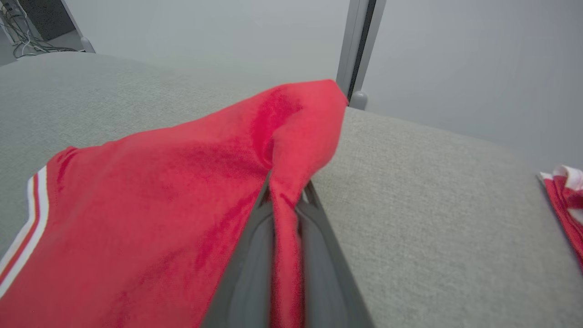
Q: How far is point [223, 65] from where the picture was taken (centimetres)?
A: ~64.7 centimetres
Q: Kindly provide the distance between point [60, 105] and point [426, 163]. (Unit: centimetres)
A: ~41.3 centimetres
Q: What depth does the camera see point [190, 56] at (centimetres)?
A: ~67.5 centimetres
